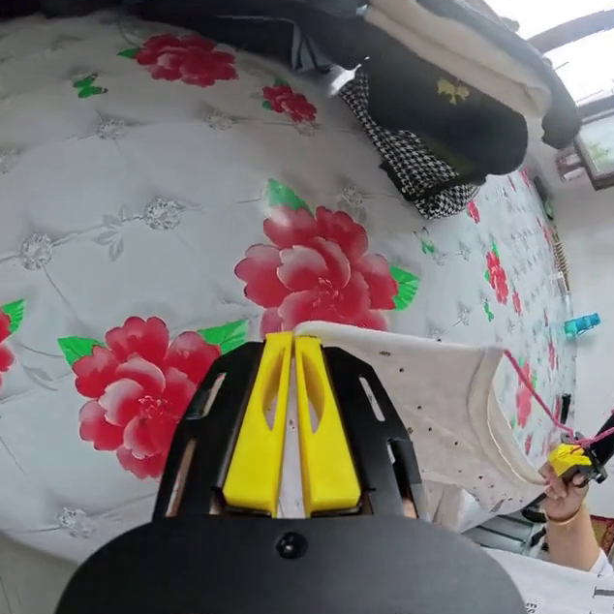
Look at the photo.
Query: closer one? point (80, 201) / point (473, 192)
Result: point (80, 201)
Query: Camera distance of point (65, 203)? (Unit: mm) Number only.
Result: 174
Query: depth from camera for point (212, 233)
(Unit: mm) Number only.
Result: 239
